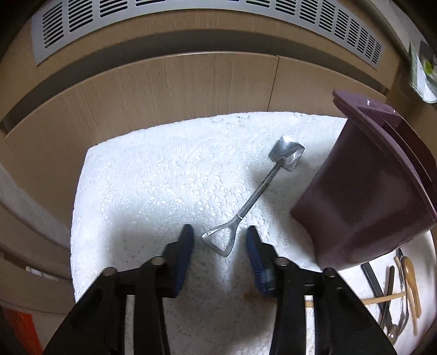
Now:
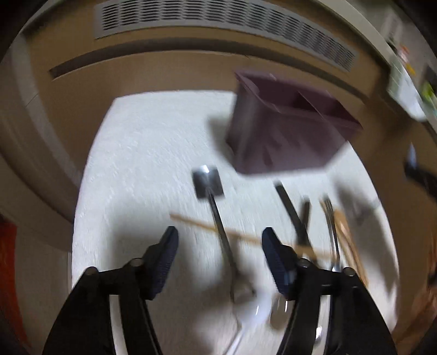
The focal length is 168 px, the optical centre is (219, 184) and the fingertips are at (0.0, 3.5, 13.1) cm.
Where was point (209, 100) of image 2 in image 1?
[236, 133]
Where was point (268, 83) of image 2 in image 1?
[376, 120]
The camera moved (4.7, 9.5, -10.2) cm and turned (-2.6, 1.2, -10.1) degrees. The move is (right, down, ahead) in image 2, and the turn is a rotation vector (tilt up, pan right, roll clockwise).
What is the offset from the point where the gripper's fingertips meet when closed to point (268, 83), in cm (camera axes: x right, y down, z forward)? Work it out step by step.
Same point in image 1: (376, 120)
Lens distortion: too large to triangulate
Depth by eye ~ 17.4 cm
Right of the camera ~ 6.1 cm
Down from the camera ~ -12.4 cm
Offset = (right, down, depth) - fingertips = (6.1, -12.4, 17.4) - (0.0, 3.5, 13.1) = (6.1, -15.9, 4.3) cm
If I closed now, would that point be between the fingertips? no
